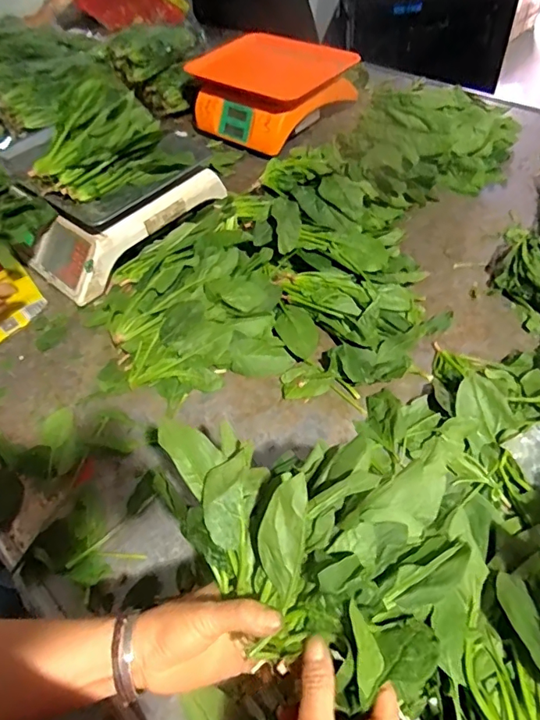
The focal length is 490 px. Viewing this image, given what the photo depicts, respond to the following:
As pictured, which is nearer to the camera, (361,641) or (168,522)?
(361,641)

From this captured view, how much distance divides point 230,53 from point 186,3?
0.763 meters

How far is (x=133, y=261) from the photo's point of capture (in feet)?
2.510

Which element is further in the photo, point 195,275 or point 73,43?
point 73,43

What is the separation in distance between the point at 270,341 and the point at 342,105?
0.716 meters

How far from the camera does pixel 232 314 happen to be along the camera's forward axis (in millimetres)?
653

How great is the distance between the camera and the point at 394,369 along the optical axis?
0.617m

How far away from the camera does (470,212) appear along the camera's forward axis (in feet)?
2.658

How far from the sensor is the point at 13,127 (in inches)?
38.12

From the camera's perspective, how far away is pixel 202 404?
2.026 ft

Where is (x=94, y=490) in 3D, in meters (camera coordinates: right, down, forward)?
(-0.195, 0.145, 0.542)

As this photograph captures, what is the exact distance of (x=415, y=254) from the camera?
0.765m

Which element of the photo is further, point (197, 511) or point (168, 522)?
point (168, 522)

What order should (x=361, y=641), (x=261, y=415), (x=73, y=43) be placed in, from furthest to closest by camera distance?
(x=73, y=43), (x=261, y=415), (x=361, y=641)

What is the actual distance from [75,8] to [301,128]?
3.467 feet

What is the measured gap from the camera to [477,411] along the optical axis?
1.805 feet

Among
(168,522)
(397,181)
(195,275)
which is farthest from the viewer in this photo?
(397,181)

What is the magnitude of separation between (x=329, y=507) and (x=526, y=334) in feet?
1.442

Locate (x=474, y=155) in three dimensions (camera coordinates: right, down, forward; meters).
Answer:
(0.359, -0.359, 0.863)

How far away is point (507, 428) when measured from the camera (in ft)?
1.786

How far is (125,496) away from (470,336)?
1.560ft

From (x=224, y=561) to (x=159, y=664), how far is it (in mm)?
79

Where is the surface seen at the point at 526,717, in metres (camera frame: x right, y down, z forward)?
(0.186, 0.259, 0.355)
